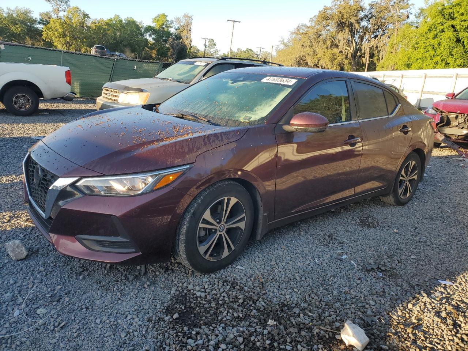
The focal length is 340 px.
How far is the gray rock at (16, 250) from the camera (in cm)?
286.9
